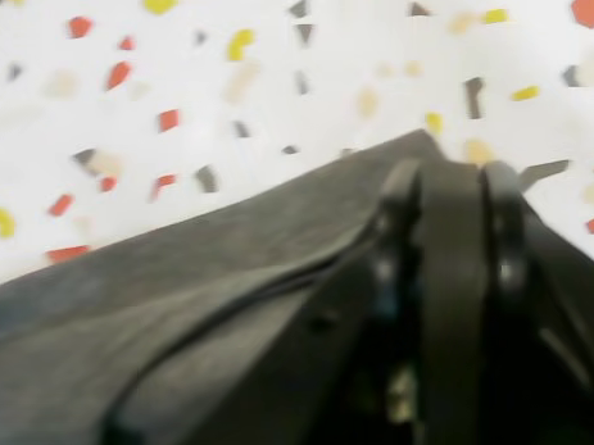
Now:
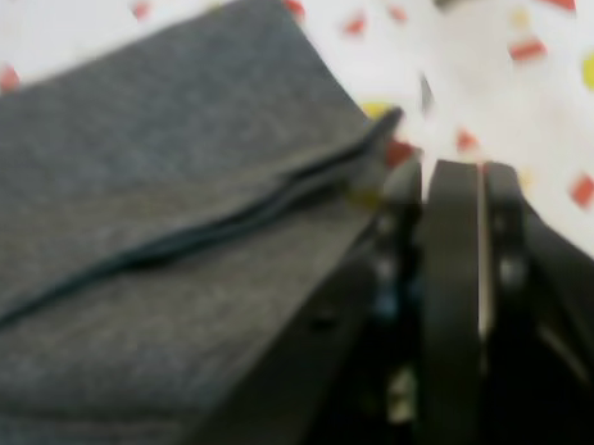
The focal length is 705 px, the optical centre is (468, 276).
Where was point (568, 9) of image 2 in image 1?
out of view
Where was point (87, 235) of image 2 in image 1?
hidden
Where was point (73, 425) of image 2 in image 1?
out of view
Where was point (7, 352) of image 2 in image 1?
out of view
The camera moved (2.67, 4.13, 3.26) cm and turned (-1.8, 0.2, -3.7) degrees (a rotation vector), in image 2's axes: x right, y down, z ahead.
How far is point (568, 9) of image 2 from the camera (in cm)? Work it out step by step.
Match in image 1: out of view, so can't triangulate
Depth ≈ 19.8 cm
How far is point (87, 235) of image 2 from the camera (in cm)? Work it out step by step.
Match in image 1: hidden, so can't triangulate
Depth ≈ 16.9 cm
